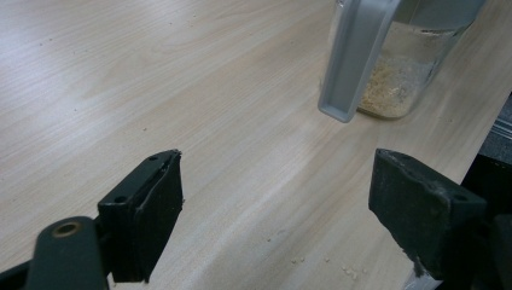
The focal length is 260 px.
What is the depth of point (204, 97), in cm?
20.6
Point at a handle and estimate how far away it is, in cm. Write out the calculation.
Location: (364, 21)
Endpoints: (332, 45), (374, 62)
Apparent size = √((374 − 332)² + (62 − 45)²) = 45 px
Actual size ≈ 2.3 cm
Distance = focal length × actual size ÷ apparent size = 260 × 2.3 ÷ 45 = 13.3 cm
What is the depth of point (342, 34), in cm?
13.0
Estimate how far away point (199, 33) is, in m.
0.27
